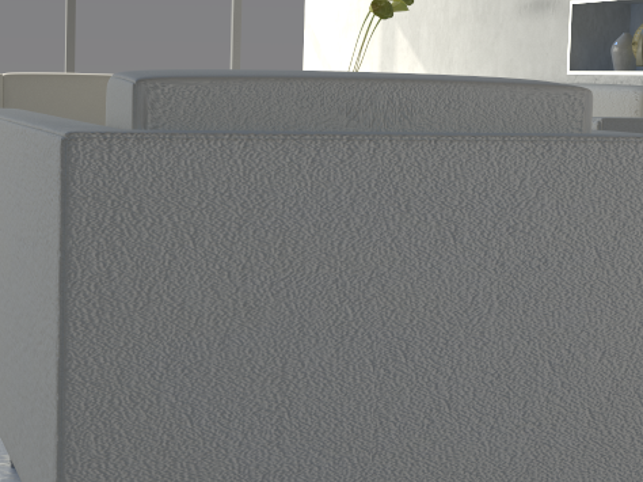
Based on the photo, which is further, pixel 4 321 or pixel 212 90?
pixel 4 321

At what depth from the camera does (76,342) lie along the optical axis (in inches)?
47.3

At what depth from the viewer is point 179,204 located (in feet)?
4.02

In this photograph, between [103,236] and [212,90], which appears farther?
[212,90]

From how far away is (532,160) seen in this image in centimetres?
138

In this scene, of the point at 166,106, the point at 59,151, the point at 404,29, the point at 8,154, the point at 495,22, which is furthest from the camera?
the point at 404,29

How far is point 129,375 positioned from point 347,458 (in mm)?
268

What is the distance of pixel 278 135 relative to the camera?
1.26 m

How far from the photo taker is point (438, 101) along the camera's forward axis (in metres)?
1.40

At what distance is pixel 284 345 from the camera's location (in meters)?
1.29

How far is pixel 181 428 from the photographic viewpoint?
1259mm

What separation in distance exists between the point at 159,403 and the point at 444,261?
0.35 metres

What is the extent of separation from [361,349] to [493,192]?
230 mm

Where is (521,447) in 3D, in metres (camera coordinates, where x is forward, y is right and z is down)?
(1.42, 0.23, 0.23)

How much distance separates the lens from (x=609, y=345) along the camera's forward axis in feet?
4.77

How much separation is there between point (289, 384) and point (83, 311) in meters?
0.24

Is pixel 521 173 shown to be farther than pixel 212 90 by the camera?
Yes

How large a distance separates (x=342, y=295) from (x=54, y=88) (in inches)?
134

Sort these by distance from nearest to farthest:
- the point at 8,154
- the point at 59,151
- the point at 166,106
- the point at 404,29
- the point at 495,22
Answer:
the point at 59,151 < the point at 166,106 < the point at 8,154 < the point at 495,22 < the point at 404,29

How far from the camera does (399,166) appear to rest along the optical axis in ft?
4.32

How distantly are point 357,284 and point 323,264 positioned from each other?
0.15ft

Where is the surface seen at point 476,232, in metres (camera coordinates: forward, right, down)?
(1.37, 0.17, -0.01)

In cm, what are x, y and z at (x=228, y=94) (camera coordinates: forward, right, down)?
(130, -10, -16)
